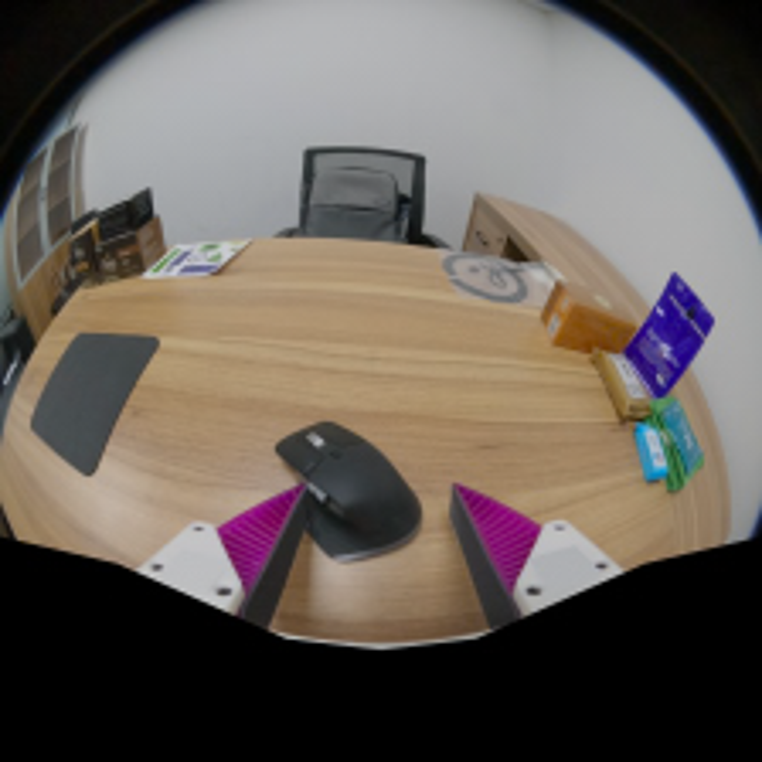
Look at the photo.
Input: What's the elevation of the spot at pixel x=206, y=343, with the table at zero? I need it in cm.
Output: 0.0 cm
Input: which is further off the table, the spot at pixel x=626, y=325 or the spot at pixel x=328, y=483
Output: the spot at pixel x=626, y=325
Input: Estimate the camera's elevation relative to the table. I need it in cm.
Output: 22.7 cm
